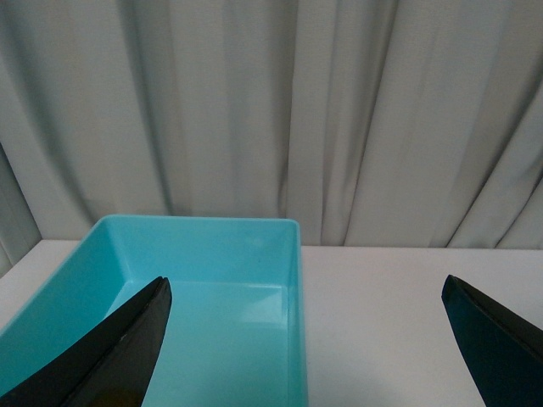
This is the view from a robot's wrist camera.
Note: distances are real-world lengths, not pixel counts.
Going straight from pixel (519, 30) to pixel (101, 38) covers 450 millimetres.
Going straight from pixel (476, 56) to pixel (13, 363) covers 532 millimetres.
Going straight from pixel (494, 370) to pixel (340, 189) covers 391 millimetres.
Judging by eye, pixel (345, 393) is 336 millimetres from the camera.
